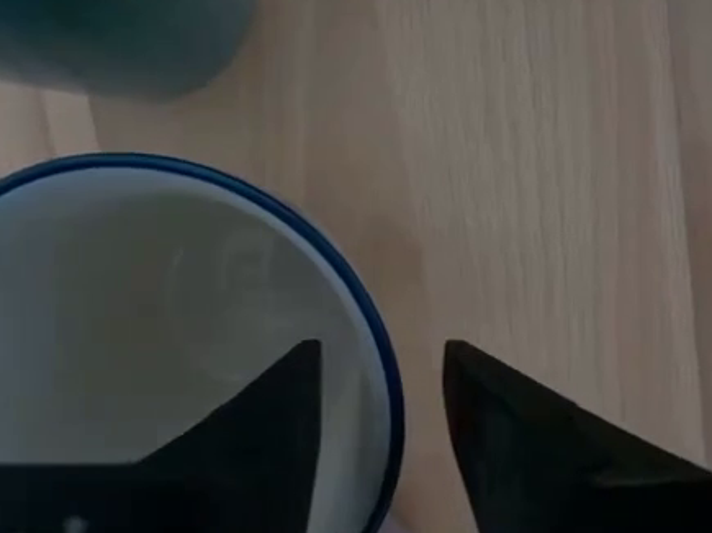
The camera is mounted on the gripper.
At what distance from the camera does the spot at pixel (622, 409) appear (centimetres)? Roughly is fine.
about 18 centimetres
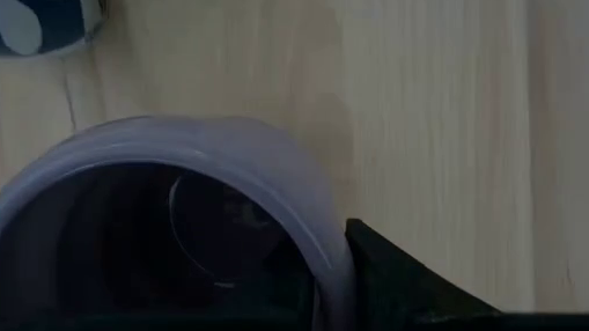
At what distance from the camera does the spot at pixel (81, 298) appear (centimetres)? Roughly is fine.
about 11 centimetres
